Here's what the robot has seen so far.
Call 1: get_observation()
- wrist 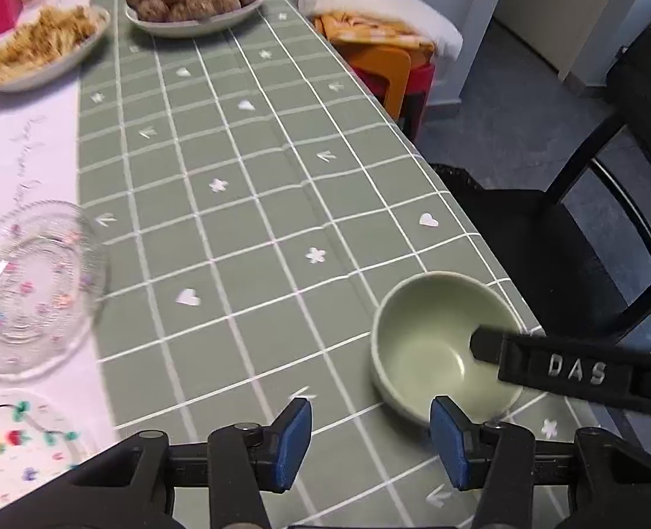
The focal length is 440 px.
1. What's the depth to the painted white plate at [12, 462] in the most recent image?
The painted white plate at [12, 462] in the most recent image lies at roughly 21.7 centimetres from the camera.
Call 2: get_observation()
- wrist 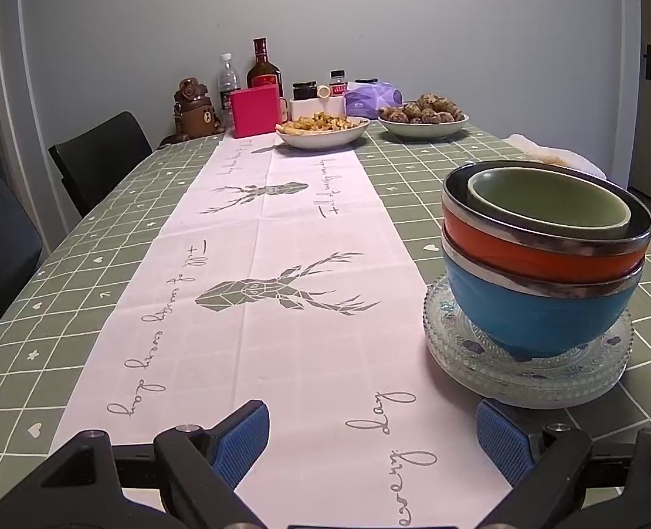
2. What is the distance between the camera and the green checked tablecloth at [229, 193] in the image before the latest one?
As far as I can tell, the green checked tablecloth at [229, 193] in the image before the latest one is 35.8 centimetres from the camera.
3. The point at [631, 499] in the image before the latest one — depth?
The distance from the camera to the point at [631, 499] in the image before the latest one is 5.4 centimetres.
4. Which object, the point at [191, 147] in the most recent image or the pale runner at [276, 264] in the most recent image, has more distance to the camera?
Seen from the camera, of the point at [191, 147] in the most recent image and the pale runner at [276, 264] in the most recent image the further one is the point at [191, 147] in the most recent image.
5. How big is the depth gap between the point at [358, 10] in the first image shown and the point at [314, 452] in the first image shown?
Along the depth axis, the point at [358, 10] in the first image shown lies beyond the point at [314, 452] in the first image shown by 58.1 centimetres.
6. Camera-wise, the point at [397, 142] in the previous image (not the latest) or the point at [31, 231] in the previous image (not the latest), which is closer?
The point at [397, 142] in the previous image (not the latest) and the point at [31, 231] in the previous image (not the latest) differ in depth, and the closer of them is the point at [31, 231] in the previous image (not the latest).
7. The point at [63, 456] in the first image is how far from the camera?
The camera sees the point at [63, 456] in the first image at a depth of 22.5 centimetres.
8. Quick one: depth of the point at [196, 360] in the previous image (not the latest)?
The depth of the point at [196, 360] in the previous image (not the latest) is 27.9 centimetres.
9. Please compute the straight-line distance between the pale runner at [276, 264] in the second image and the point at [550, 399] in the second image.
The segment joining the pale runner at [276, 264] in the second image and the point at [550, 399] in the second image has a length of 29.6 centimetres.
